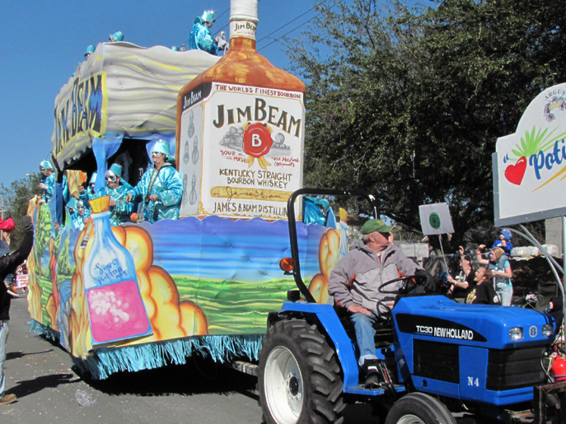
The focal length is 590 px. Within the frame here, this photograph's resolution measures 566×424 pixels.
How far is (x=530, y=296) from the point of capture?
7546 millimetres

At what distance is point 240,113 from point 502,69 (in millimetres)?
7757

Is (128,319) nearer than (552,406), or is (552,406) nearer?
(552,406)

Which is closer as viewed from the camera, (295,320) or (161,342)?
(295,320)

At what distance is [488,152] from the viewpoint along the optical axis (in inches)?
635

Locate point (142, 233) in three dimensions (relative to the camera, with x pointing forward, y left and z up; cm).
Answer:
(622, 148, -23)

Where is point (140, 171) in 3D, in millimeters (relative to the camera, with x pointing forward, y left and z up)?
(9499, 2274, 643)

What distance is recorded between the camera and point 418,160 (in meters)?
16.3

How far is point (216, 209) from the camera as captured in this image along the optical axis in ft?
21.1

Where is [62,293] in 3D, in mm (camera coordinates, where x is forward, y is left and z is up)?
(7383, 2747, -1016)

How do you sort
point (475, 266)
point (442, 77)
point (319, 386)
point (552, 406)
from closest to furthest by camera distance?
1. point (552, 406)
2. point (319, 386)
3. point (442, 77)
4. point (475, 266)

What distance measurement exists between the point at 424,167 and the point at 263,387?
12.6m

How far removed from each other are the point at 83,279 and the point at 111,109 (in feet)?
7.94

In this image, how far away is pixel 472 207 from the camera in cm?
2128

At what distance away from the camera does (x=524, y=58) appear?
12446 millimetres

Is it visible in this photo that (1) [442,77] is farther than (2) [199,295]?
Yes

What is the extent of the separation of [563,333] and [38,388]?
20.6 feet

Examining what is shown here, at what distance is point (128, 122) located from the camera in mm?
7664

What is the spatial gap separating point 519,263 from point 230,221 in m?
21.1

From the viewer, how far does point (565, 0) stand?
11125 mm

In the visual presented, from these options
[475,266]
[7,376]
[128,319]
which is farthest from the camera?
[475,266]

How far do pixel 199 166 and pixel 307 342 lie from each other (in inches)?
106

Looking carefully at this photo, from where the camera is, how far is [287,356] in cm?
506
